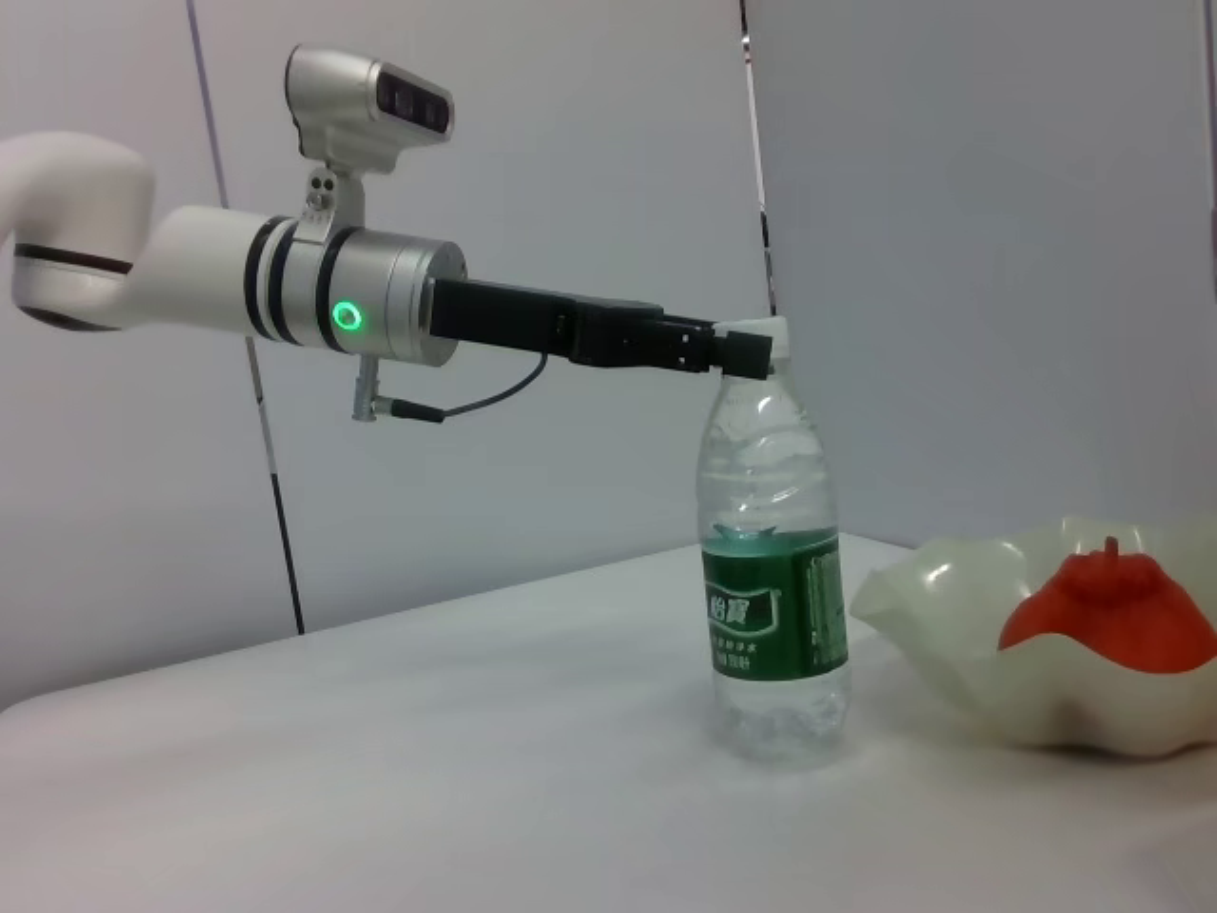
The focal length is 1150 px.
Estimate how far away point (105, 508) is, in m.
0.786
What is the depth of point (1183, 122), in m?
0.574
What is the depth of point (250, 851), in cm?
48.1
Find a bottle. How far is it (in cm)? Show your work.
Pixel: (767, 505)
Opposite edges: (750, 320), (788, 759)
Apparent size = √((788 - 750)² + (759 - 320)²) = 441 px
Real size ≈ 18.4 cm
Distance from the camera = focal length · real size / apparent size = 1150 · 18.4 / 441 = 48.0 cm
